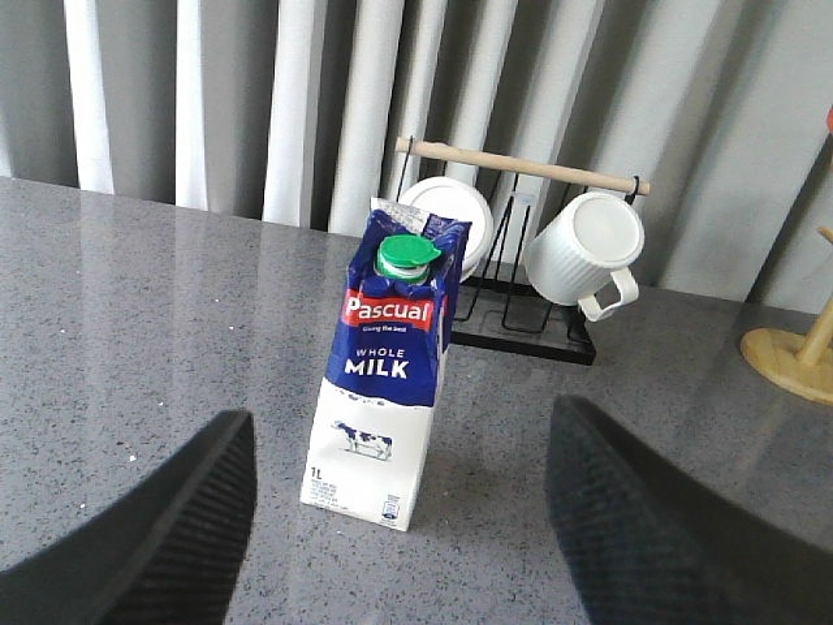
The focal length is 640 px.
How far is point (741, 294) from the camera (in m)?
0.863
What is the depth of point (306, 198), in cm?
79.9
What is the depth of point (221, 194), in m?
0.797
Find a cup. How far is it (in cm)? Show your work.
Location: (588, 246)
Opposite edges: (552, 301), (637, 216)
Size in pixels = sqrt((637 - 552)^2 + (301 - 216)^2) = 120 px
Actual size ≈ 11.6 cm
Depth = focal length * actual size / size in pixels = 640 * 11.6 / 120 = 61.9 cm
